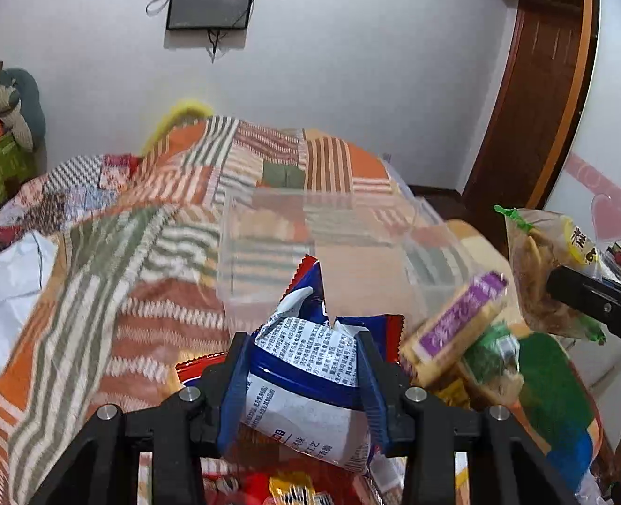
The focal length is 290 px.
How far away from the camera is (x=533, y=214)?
125 mm

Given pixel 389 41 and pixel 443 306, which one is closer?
pixel 443 306

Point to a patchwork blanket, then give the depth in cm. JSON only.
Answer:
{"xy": [116, 268], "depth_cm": 27.2}

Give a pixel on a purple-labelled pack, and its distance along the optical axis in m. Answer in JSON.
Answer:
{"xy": [459, 334], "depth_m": 0.209}

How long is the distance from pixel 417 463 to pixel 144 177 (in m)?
0.786

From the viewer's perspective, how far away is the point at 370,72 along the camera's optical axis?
57.16 inches

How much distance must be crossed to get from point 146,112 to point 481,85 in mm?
2290

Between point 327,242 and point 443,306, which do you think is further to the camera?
point 327,242

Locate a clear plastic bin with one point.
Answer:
(318, 244)

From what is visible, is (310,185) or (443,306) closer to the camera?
(443,306)

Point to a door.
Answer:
(534, 94)

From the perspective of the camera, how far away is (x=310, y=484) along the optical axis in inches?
5.40

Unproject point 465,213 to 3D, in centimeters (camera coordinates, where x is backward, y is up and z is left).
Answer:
(-214.4, 34.0, -128.8)

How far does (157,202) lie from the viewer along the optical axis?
46.5 cm

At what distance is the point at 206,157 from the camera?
1.862 ft

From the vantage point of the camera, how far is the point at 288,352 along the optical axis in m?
0.108

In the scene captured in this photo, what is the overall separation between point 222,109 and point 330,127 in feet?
2.135

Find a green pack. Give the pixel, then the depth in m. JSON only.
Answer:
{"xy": [491, 357], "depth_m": 0.199}

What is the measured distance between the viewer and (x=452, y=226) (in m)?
0.463

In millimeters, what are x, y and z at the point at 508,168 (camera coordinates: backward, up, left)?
(-1712, 642, -1476)

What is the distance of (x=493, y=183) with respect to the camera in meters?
1.873

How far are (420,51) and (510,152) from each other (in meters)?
0.976
